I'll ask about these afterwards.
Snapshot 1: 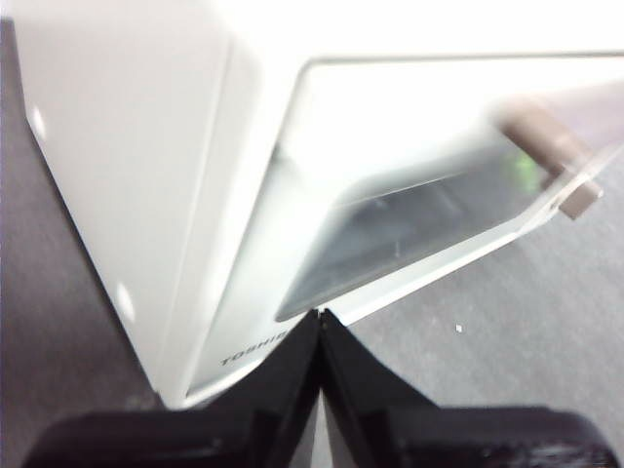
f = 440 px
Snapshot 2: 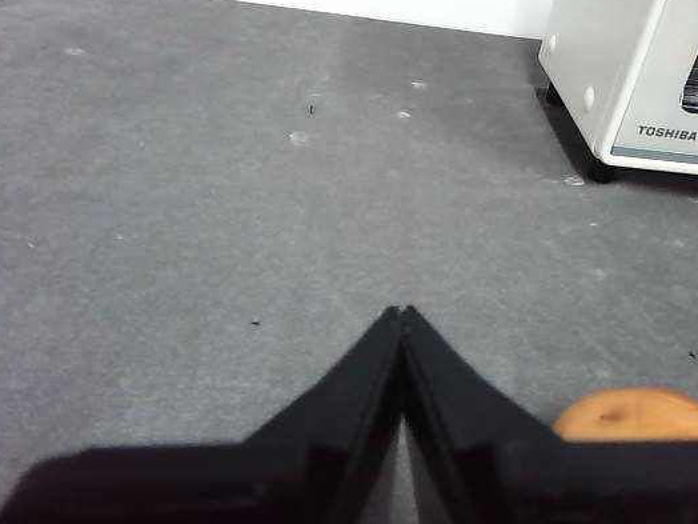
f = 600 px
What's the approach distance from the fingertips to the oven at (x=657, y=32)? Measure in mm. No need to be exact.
277 mm
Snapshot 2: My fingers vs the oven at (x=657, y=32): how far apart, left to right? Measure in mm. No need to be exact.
Right by 155 mm
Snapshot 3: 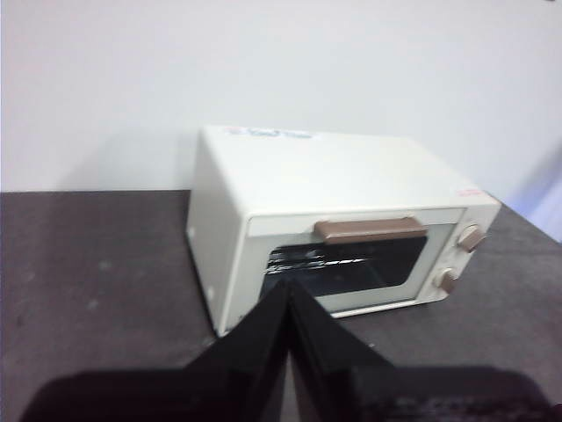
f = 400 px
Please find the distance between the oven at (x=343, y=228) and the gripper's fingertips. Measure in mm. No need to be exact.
297 mm
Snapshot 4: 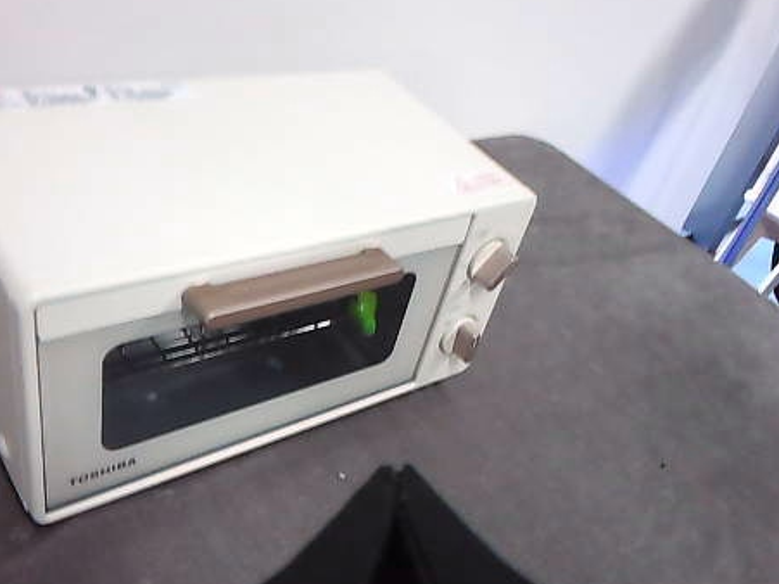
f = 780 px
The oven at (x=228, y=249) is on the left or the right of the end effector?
Left
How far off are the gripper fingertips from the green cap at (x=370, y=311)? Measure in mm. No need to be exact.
438 mm
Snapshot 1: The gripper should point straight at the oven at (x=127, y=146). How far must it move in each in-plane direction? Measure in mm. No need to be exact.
Left by 60 mm and up by 48 mm
